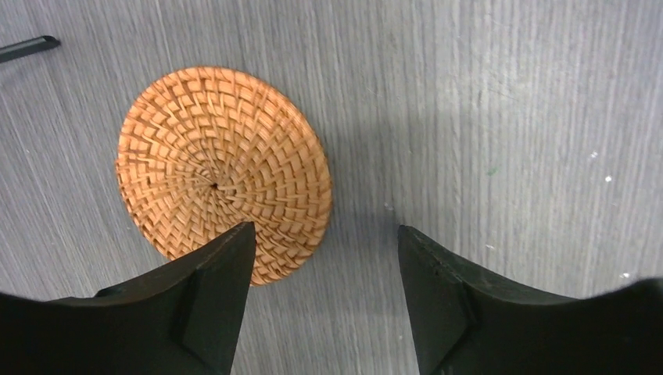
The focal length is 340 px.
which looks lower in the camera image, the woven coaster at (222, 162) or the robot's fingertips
The robot's fingertips.
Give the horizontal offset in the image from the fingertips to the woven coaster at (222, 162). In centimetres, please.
Left by 4.7 centimeters.
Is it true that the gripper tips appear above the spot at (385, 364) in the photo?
Yes.
